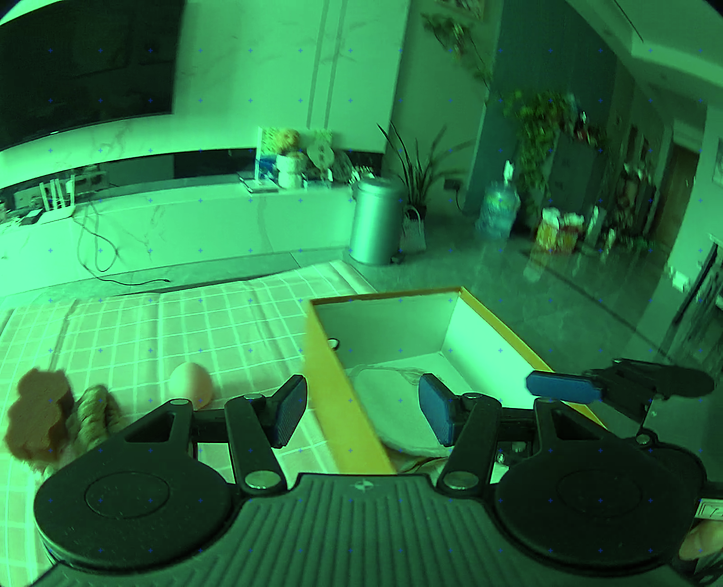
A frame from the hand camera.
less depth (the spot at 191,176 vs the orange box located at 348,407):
The orange box located at 348,407.
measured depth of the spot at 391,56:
1.48 metres.
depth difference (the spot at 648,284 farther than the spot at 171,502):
2.10 metres.
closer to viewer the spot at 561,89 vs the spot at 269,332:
The spot at 269,332.
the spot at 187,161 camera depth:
1.36 metres.
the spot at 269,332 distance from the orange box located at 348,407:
0.24 metres.
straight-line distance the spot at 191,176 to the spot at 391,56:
1.22 metres.
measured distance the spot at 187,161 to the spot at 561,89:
2.81 metres.
